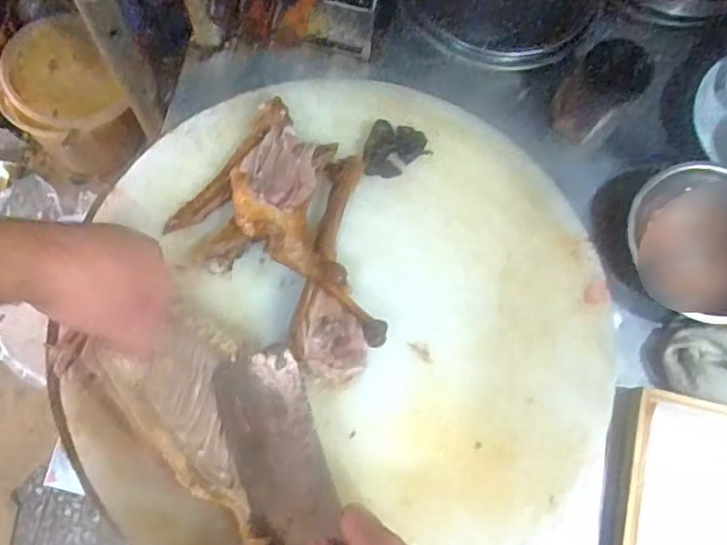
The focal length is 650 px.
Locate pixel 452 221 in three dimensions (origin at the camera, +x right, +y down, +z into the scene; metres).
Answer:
(0.080, -0.046, 0.586)

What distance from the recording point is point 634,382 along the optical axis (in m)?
0.660

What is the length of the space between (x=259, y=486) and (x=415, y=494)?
0.122 m

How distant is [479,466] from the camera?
52.0cm

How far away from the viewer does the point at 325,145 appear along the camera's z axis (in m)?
0.587

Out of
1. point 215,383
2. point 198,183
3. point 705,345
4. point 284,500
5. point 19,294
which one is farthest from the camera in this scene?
point 705,345

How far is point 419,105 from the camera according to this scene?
617mm

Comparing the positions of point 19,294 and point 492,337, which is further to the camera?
point 492,337

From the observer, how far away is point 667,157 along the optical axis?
71.7 cm

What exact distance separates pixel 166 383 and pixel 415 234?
246 millimetres

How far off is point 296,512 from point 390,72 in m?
0.516

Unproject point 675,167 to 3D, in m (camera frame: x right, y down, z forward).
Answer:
(0.327, -0.110, 0.697)

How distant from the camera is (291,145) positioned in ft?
1.838

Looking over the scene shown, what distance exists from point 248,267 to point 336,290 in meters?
0.091

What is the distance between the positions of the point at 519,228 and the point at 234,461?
0.317m

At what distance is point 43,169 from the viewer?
945 mm

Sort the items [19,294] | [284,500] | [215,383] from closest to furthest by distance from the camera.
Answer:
[19,294], [284,500], [215,383]

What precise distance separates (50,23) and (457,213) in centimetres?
62.7

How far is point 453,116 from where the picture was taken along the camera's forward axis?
621 mm

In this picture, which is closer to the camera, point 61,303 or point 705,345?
point 61,303

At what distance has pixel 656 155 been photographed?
2.358ft

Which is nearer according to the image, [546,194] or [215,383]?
[215,383]

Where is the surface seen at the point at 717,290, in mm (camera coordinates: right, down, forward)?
(352, 18, 662)
